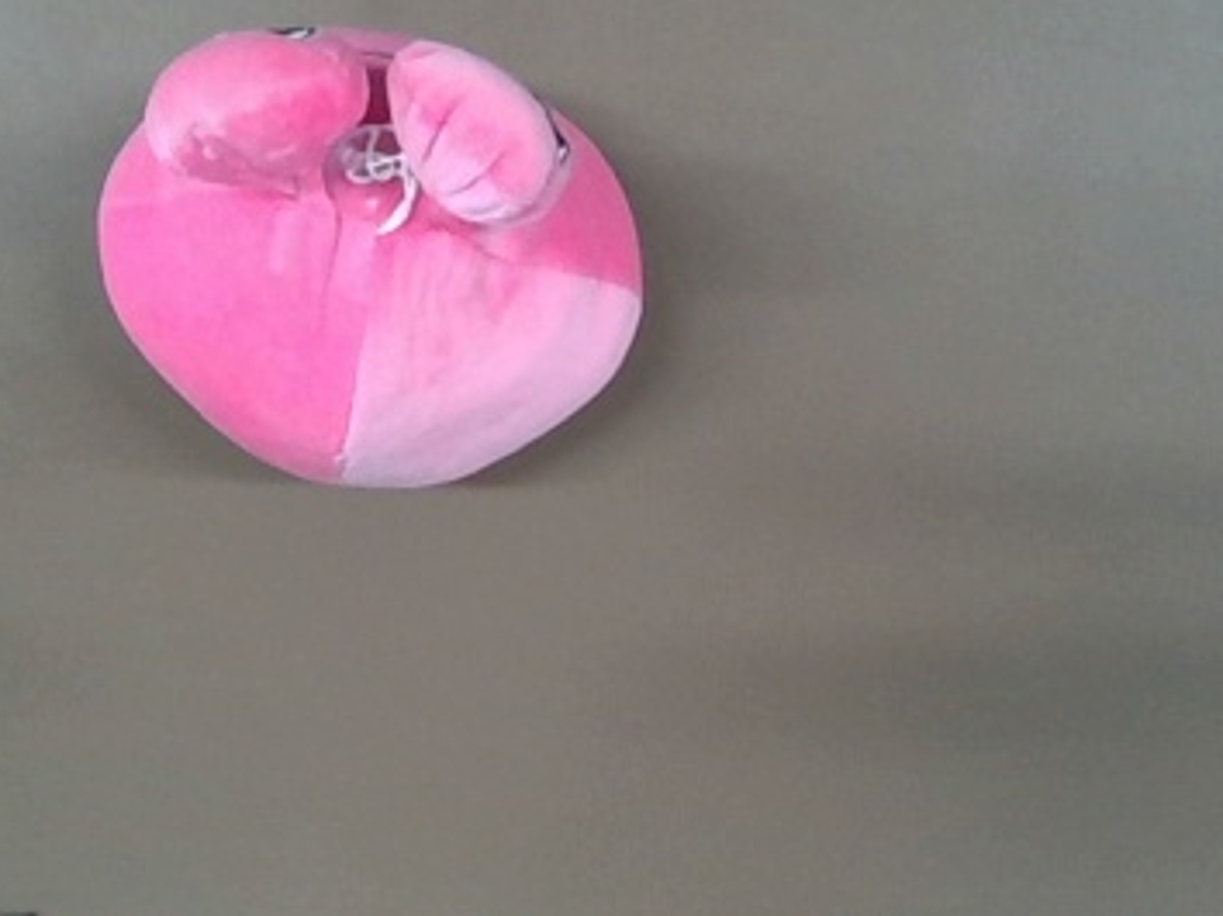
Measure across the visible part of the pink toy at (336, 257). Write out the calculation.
Actual size ≈ 17.4 cm
Edge pixels: (101, 257), (637, 257)
Apparent size = 637 - 101 = 536 px
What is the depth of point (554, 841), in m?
0.585
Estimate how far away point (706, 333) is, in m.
0.538
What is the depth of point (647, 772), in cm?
57.8
